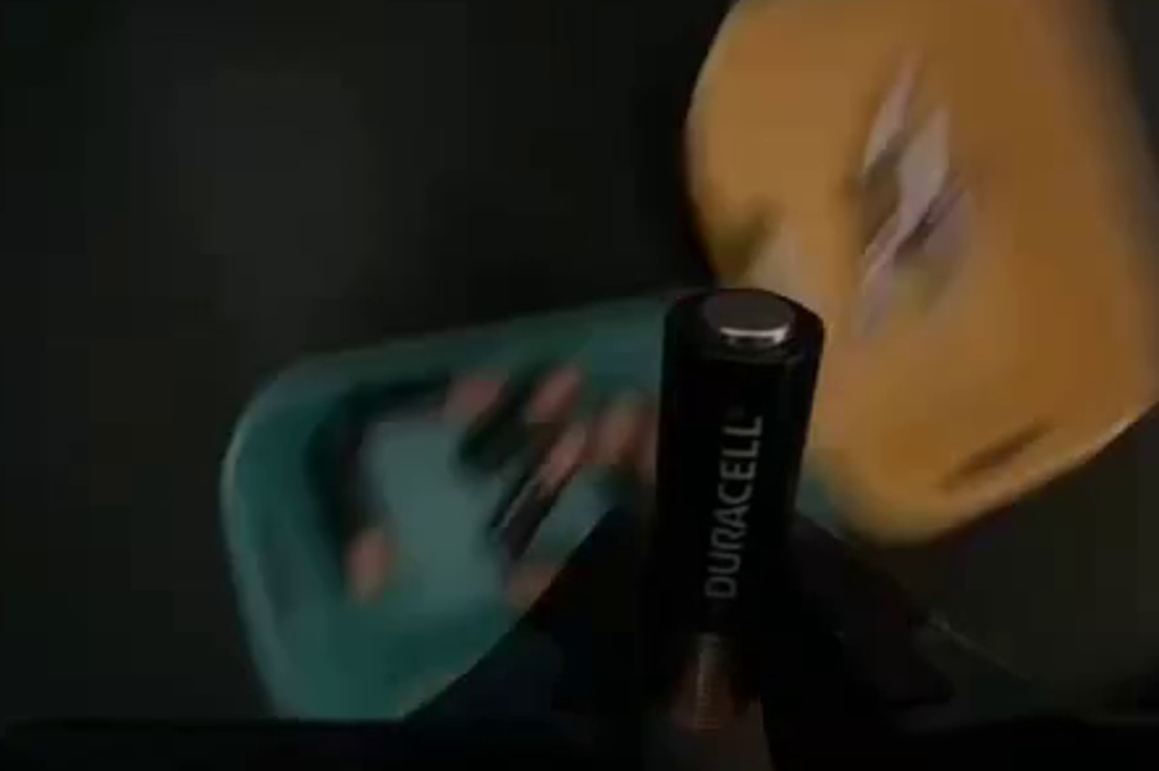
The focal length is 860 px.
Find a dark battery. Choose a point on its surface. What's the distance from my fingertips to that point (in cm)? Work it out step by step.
Where the fingertips would meet: at (682, 540), depth ≈ 10.9 cm
Dark battery: at (740, 342), depth ≈ 7.6 cm
Ahead = object depth - fingertip depth = 7.6 - 10.9 = -3.3 cm
Right of the fingertips ≈ 0.2 cm
Down from the fingertips ≈ -2.3 cm
Total distance = sqrt(ahead^2 + right^2 + down^2) = sqrt((-3.3)^2 + 0.2^2 + (-2.3)^2) = 4.0 cm
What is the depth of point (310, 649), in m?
0.245
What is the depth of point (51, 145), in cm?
25.5
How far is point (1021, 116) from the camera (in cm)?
25.4
